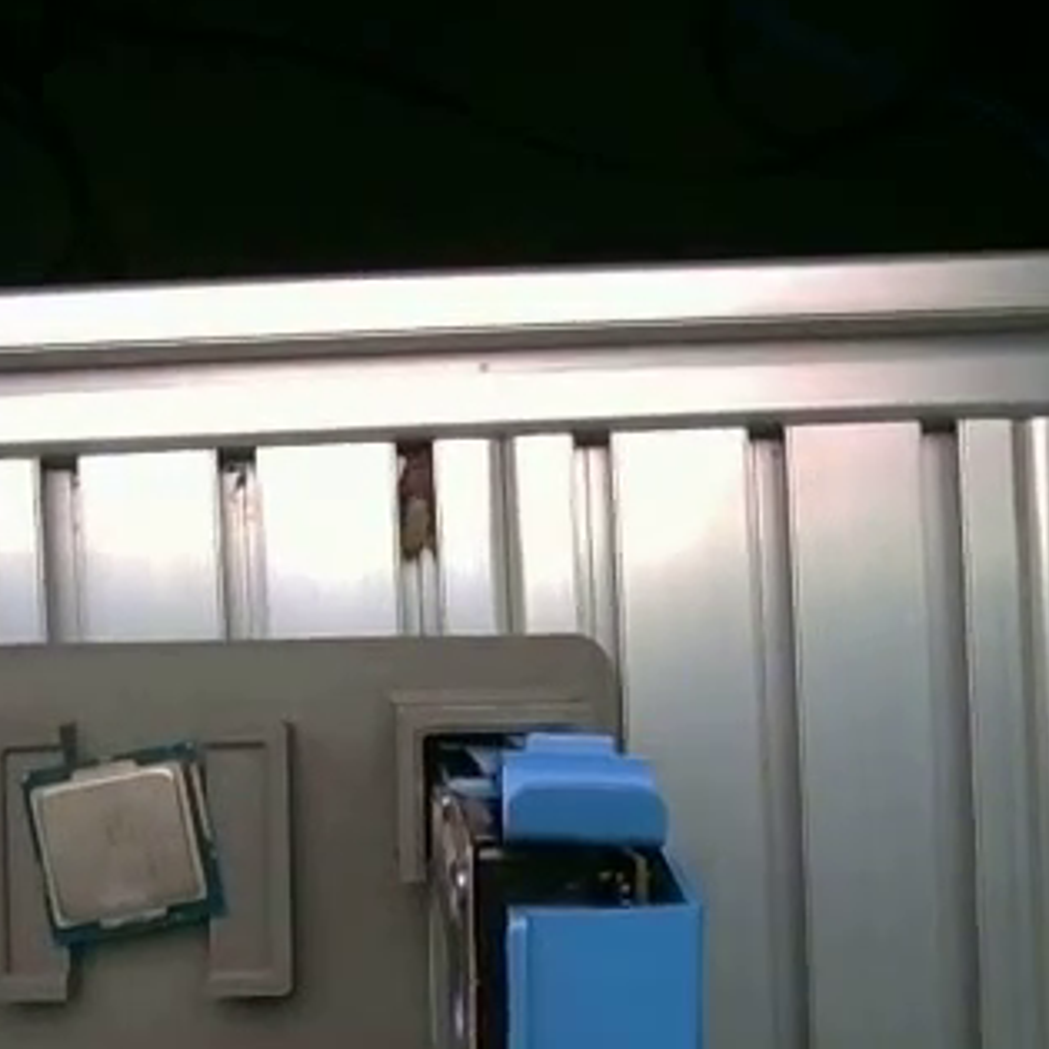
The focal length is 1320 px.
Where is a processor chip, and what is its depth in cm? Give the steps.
Pixel: (124, 824)
Opposite edges: (40, 860), (207, 829)
Size in pixels = √((207 - 40)² + (860 - 829)²) = 170 px
Physical size ≈ 3.6 cm
Distance = focal length · physical size / size in pixels = 1320 · 3.6 / 170 = 28.0 cm
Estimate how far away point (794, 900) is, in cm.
30.0
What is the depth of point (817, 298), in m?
0.296
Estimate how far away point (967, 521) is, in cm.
30.0
